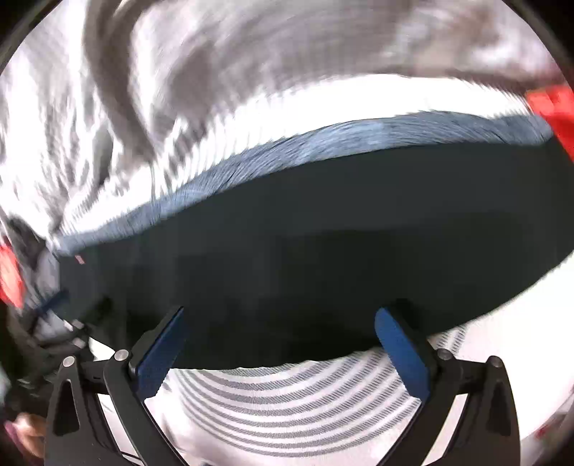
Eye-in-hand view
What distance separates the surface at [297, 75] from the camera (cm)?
About 15.5 cm
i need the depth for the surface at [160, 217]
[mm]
About 211 mm
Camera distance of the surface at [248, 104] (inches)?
About 7.0 in
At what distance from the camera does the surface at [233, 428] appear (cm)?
About 13.9 cm
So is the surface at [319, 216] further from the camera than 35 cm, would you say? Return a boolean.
False
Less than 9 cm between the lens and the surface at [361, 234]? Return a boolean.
False
